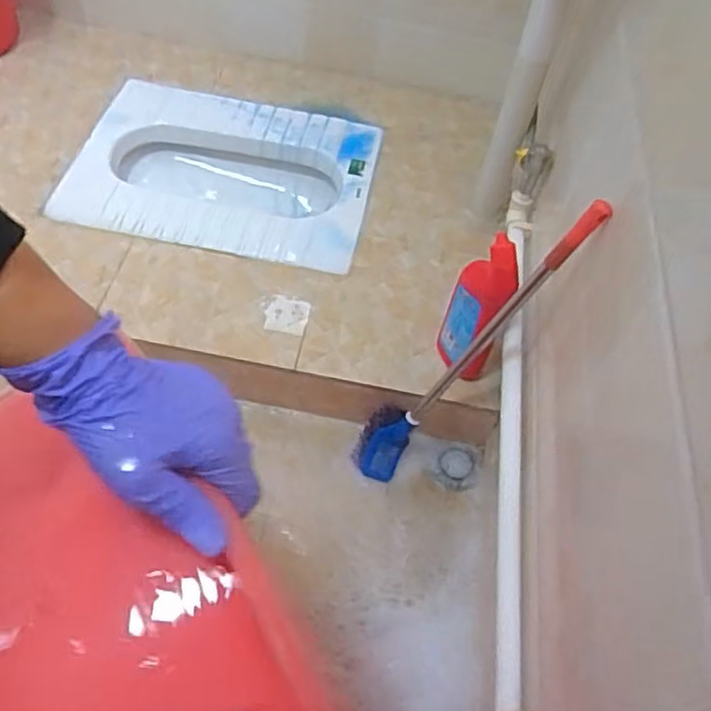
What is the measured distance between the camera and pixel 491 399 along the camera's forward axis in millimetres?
929

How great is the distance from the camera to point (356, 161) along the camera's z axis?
3.872 ft

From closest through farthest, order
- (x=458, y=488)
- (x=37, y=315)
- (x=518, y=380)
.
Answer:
1. (x=37, y=315)
2. (x=518, y=380)
3. (x=458, y=488)

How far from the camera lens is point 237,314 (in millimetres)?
976

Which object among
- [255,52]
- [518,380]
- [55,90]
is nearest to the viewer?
[518,380]

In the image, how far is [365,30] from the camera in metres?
1.292

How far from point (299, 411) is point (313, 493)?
0.416ft

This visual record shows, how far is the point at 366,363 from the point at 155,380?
2.047ft

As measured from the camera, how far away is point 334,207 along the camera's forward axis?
1129 millimetres

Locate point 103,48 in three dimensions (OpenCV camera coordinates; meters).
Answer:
(-0.474, -0.576, 1.271)

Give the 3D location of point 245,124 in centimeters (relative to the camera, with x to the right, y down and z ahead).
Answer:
(-19.5, -41.1, 120.4)

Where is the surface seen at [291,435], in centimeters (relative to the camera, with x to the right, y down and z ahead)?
(-9.4, 11.8, 99.9)

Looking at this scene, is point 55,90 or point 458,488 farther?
point 55,90

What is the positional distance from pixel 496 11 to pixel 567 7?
38.5cm

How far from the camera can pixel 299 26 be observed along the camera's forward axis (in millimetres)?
1308

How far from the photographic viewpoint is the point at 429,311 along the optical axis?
3.290ft

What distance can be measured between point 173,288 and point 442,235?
441 millimetres

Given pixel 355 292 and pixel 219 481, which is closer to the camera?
pixel 219 481

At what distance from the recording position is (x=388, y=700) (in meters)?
0.770

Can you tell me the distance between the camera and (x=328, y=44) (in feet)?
4.331

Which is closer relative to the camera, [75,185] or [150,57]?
[75,185]

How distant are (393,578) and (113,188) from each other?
748 mm

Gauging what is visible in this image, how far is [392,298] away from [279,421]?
0.251m
